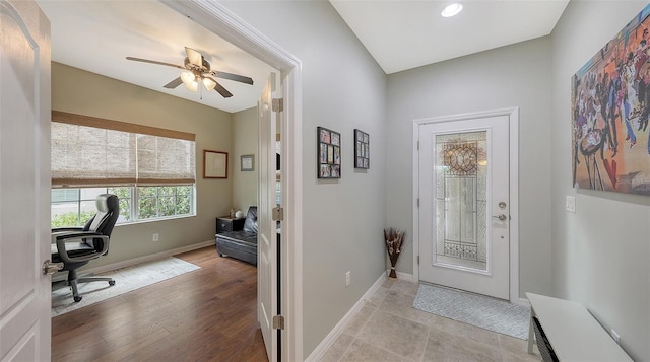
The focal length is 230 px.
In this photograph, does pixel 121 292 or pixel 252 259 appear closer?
pixel 121 292

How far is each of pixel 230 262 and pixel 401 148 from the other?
3.21m

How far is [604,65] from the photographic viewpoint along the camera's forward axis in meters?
1.30

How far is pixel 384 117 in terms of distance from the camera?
3037 mm

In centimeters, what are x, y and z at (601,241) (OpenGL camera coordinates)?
(170, -37, -139)

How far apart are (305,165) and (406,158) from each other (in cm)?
185

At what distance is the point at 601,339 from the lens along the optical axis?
3.99 ft

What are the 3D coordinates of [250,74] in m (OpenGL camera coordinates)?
(-1.04, 1.49, -3.16)

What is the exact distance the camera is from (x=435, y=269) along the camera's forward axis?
282 cm

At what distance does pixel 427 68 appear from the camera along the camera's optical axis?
285 centimetres

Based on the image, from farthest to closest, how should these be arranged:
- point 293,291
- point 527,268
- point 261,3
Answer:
point 527,268, point 293,291, point 261,3

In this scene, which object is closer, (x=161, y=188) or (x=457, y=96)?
(x=457, y=96)

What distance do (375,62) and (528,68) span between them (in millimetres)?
1584

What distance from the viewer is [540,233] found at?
2.33 metres

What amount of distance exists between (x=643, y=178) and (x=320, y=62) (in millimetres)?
1864

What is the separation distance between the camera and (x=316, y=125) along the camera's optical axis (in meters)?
1.69

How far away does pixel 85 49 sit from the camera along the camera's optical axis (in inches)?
99.5

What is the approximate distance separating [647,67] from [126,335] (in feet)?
12.4

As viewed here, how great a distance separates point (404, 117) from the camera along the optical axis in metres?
2.98

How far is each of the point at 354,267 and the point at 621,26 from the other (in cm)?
236

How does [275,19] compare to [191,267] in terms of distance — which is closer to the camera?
[275,19]

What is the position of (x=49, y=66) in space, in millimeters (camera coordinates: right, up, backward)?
(-1140, 474, -938)

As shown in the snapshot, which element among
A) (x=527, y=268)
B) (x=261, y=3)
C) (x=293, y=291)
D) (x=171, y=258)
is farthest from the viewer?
(x=171, y=258)
